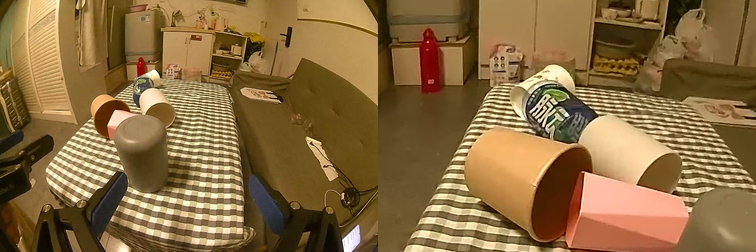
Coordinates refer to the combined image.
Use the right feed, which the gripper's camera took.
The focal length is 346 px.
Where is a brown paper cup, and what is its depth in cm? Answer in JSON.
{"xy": [524, 180], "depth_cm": 26.2}
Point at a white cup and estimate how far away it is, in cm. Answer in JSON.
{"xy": [631, 152], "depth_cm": 31.8}
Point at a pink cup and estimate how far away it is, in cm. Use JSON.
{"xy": [622, 217], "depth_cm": 25.6}
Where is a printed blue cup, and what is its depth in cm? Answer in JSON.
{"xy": [552, 110], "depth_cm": 40.4}
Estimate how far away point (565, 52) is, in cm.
206.5
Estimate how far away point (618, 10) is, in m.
2.074
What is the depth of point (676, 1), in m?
1.927
